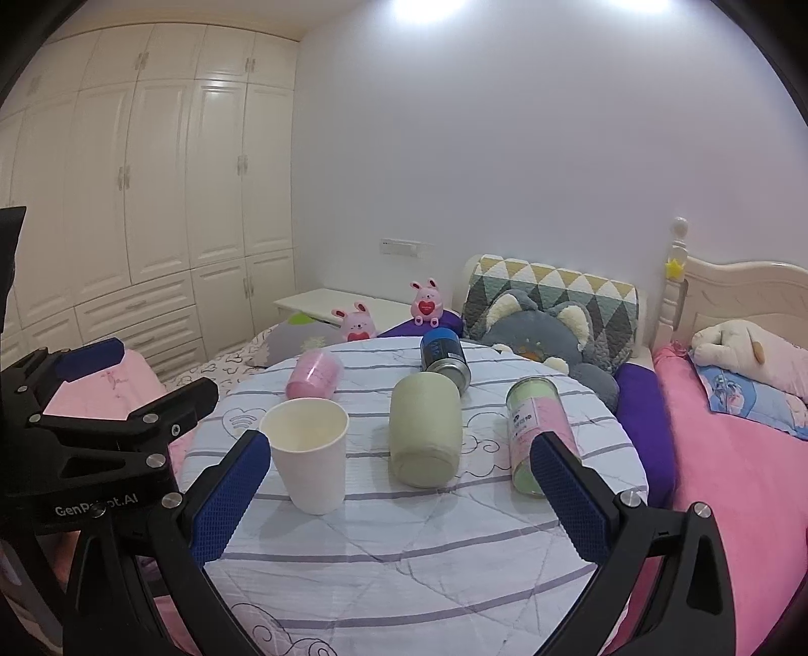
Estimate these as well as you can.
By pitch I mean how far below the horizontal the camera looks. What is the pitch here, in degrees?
20 deg
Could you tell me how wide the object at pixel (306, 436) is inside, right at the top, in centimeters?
6.7 centimetres
